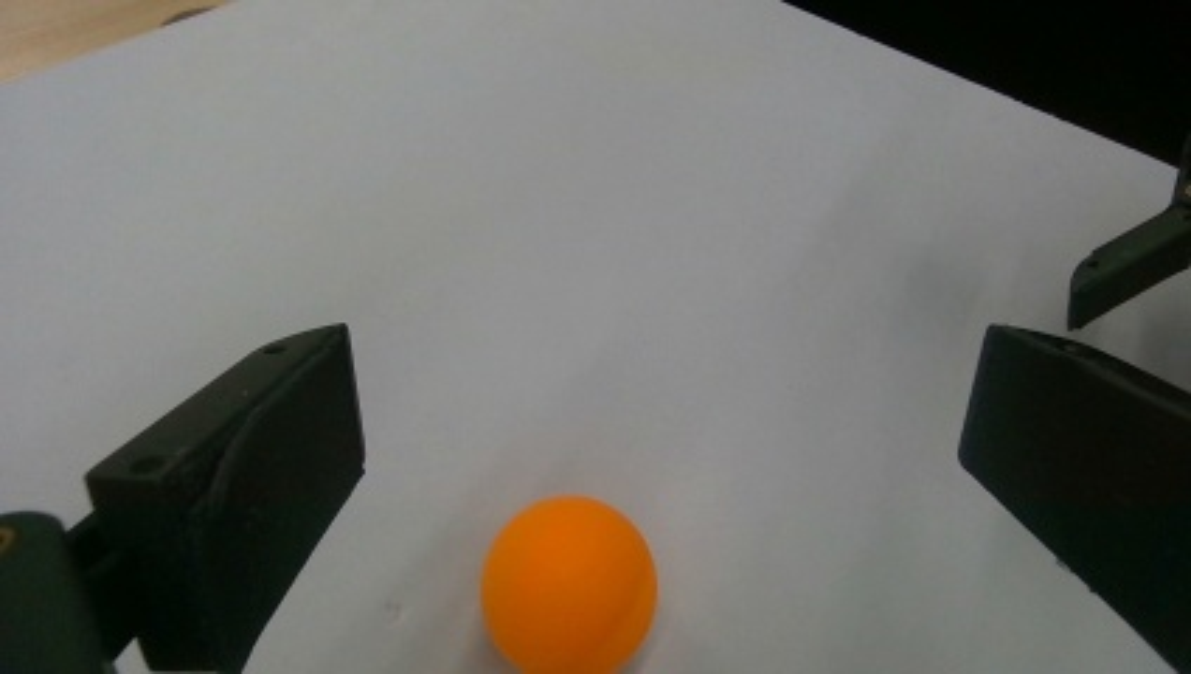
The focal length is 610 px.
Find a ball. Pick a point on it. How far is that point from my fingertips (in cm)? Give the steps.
Where the fingertips would meet: pixel (650, 348), depth ~ 11.2 cm
Ball: pixel (568, 582), depth ~ 12.9 cm
Forward = object depth - fingertip depth = 12.9 - 11.2 = 1.7 cm
Right of the fingertips ~ -1.6 cm
Down from the fingertips ~ 5.0 cm
Straight-line distance = sqrt(forward**2 + right**2 + down**2) = sqrt(1.7**2 + (-1.6)**2 + 5.0**2) = 5.5 cm
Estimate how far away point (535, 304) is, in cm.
21.3
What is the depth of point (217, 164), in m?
0.229
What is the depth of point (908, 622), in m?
0.168
